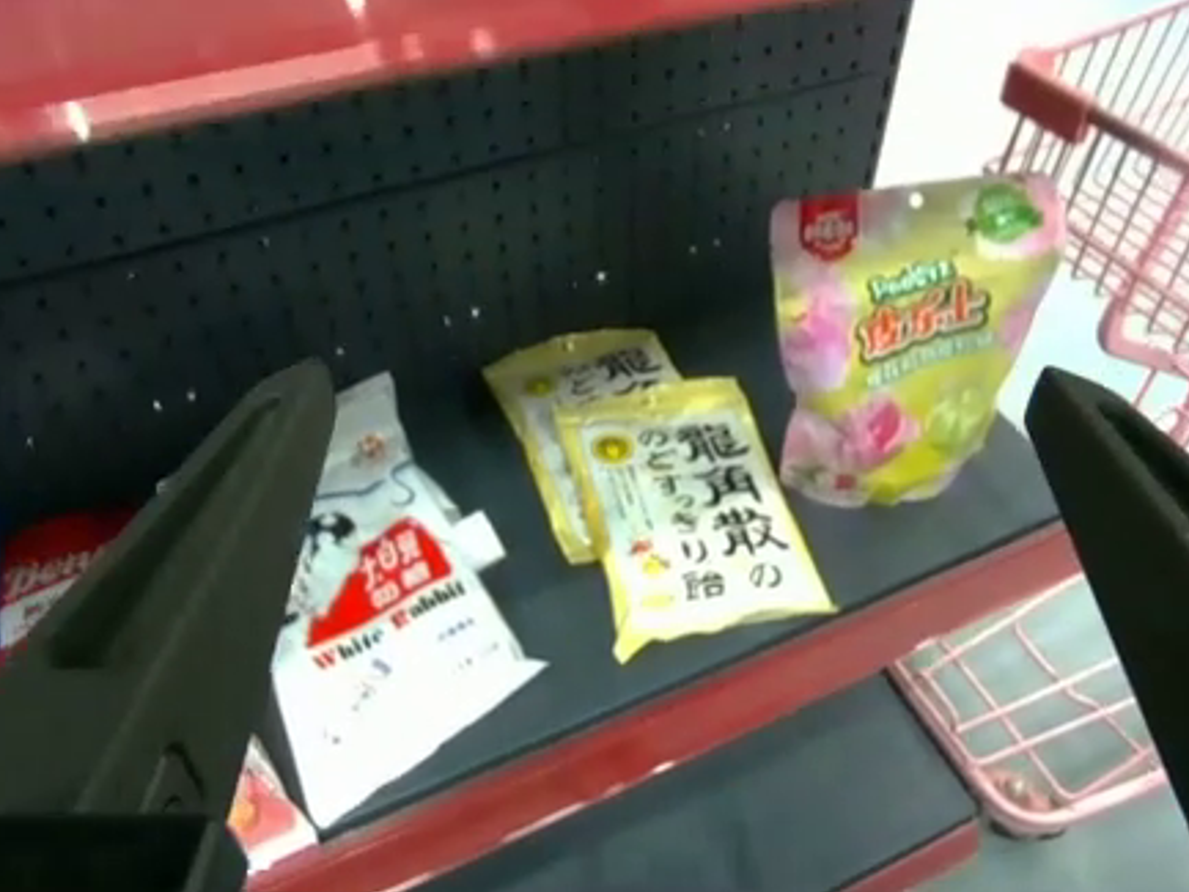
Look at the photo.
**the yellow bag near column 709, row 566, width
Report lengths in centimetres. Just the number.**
12.1

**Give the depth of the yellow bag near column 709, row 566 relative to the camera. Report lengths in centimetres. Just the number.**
52.8

